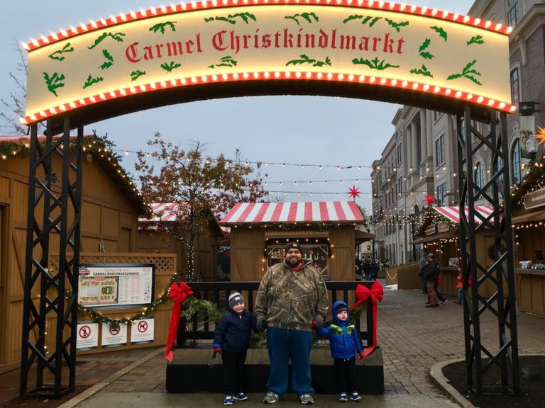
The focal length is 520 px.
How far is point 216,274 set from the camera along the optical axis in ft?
82.4

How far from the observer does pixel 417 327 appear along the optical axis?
463 inches

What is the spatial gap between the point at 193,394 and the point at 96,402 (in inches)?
42.2

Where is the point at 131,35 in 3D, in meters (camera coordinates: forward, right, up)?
(6.39, -1.74, 2.10)

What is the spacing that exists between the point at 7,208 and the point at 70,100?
7.99ft

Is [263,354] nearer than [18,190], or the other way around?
[263,354]

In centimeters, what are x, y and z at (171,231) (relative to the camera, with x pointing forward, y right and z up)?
(1908, -374, -104)

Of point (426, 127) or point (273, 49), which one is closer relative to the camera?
point (273, 49)

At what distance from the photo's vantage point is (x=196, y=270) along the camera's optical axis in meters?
20.4

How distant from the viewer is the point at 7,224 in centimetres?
775

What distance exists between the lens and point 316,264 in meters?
14.8

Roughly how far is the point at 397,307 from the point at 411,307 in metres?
0.43

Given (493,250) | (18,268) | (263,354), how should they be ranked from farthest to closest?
(493,250)
(18,268)
(263,354)

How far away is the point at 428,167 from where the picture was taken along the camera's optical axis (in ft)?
128

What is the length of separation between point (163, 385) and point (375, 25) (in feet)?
16.9

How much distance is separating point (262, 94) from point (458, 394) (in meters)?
4.32

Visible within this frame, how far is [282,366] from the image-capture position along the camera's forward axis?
5578 millimetres

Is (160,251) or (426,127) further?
(426,127)

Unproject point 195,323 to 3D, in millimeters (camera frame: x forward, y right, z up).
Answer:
(6520, -972, -1509)

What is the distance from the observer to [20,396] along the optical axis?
19.8ft

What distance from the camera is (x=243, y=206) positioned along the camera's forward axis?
1727 centimetres

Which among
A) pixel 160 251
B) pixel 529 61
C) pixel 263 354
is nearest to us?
pixel 263 354

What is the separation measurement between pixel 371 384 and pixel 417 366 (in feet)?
6.21
